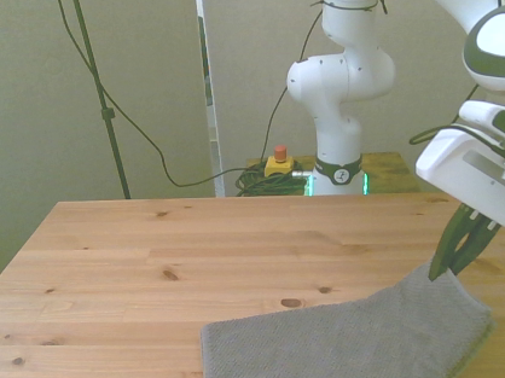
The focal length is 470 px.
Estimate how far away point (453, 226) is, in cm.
56.6
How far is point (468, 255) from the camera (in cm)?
56.7
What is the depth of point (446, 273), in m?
0.58
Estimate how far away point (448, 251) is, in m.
0.56
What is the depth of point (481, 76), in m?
0.55
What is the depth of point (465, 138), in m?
0.50
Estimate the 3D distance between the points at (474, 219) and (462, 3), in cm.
33.9
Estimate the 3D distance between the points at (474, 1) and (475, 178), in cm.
30.8
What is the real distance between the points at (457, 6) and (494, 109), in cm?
27.6
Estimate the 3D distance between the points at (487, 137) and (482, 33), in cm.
13.5
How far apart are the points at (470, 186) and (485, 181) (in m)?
0.02
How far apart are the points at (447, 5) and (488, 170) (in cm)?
30.7
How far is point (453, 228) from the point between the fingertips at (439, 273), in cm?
6.1
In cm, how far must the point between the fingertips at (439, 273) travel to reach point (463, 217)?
7.9
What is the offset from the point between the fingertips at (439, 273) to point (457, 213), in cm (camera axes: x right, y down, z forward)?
1.5, -7.5, -1.9
